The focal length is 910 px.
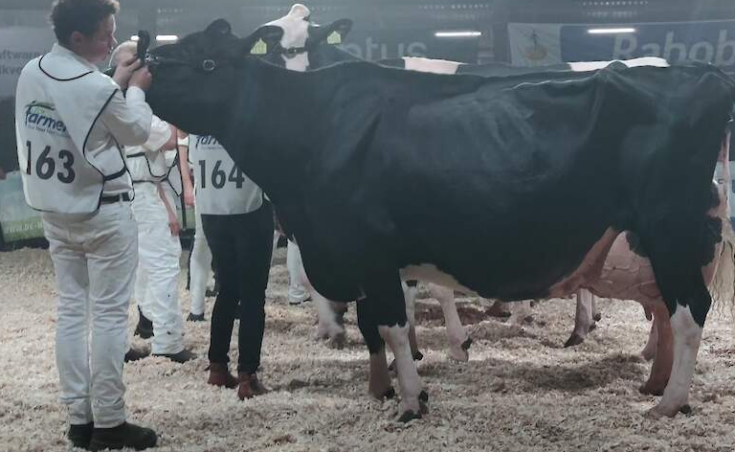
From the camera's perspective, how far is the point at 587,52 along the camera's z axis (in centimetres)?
1128

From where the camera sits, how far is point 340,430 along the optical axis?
407cm

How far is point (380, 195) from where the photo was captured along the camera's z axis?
4.23m

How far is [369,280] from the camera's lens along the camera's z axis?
426 cm

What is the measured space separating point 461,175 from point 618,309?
335cm

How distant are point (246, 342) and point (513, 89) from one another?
1869 mm

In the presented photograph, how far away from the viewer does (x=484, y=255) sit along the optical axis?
4217 mm

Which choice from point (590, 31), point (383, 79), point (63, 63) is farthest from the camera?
point (590, 31)

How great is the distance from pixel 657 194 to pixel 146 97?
241 cm

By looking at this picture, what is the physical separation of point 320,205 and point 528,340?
2.33m

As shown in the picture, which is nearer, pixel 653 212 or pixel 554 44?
pixel 653 212

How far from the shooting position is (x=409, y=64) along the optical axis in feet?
18.2

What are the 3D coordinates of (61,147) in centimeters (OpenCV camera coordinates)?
(-121, -31, 362)

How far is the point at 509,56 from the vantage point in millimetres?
11696

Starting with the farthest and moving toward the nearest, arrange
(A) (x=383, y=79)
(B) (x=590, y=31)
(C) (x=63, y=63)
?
(B) (x=590, y=31) → (A) (x=383, y=79) → (C) (x=63, y=63)

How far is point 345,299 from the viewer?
14.3 feet

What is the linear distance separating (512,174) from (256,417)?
5.38 ft

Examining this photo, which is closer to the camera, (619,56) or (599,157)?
(599,157)

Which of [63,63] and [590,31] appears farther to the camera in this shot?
[590,31]

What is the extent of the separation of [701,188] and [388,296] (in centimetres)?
153

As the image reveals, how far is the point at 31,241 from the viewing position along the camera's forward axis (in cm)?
1149

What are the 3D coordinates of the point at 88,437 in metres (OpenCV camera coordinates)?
(-1.19, 0.90, 3.91)

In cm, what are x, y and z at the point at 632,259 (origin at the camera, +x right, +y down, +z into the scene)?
(129, 16, 442)
